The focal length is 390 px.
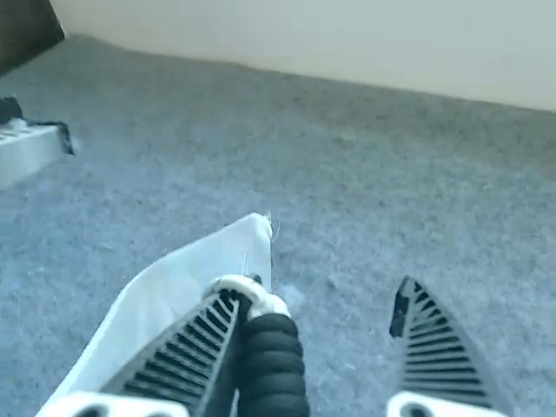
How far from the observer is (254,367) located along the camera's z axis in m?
0.099

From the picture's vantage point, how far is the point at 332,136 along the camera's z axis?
1.436 ft

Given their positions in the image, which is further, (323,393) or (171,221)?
(171,221)

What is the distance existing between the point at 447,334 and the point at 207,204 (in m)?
0.308

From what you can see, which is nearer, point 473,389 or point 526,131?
point 473,389

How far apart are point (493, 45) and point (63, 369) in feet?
1.718

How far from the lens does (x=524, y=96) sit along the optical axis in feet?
1.558

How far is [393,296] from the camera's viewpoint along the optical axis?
29.8cm

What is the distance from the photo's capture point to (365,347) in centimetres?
27.3

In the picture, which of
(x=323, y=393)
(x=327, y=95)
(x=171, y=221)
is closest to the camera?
(x=323, y=393)

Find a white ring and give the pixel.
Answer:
(248, 291)

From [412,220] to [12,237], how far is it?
1.185 ft

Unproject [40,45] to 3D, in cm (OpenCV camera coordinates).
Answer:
(-41.4, -27.1, 64.9)

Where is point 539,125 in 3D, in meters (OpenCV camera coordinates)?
(0.281, -0.093, 0.440)

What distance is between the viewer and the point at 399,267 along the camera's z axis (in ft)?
1.038

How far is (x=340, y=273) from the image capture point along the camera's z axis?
1.031ft

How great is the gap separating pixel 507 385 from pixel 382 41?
40.1cm

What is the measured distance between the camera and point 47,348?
0.283 meters
